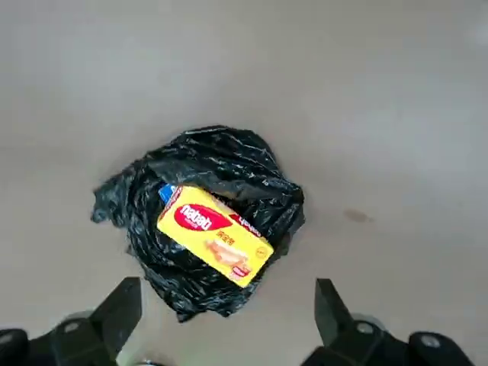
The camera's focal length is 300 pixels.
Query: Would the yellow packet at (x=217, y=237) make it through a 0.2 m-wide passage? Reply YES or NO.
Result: YES
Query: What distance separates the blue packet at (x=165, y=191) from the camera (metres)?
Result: 0.541 m
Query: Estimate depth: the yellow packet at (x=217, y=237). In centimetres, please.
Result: 53.3 cm
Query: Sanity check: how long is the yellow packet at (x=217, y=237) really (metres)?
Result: 0.210 m
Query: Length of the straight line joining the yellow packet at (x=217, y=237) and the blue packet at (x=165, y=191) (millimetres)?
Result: 126 mm
